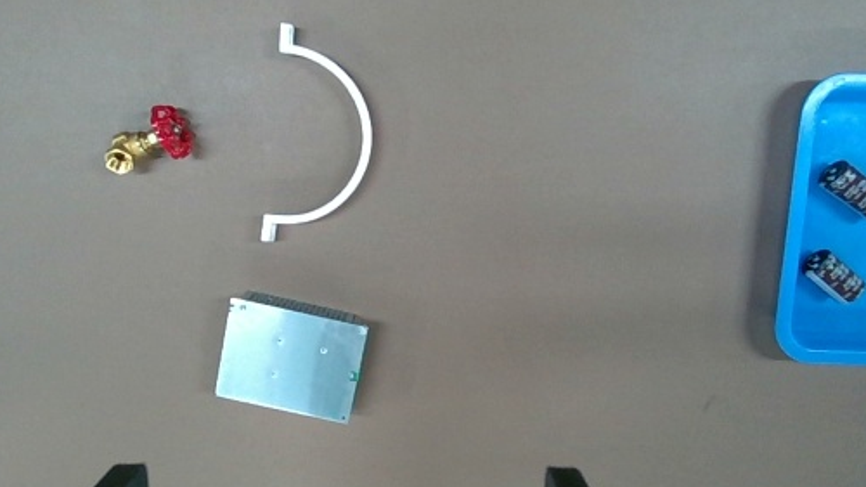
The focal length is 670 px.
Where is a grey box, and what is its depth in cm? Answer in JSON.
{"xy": [291, 356], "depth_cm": 62.8}
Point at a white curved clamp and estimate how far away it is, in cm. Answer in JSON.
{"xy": [272, 220], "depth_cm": 62.2}
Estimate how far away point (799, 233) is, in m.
0.603
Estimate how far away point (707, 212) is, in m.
0.629
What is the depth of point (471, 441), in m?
0.674
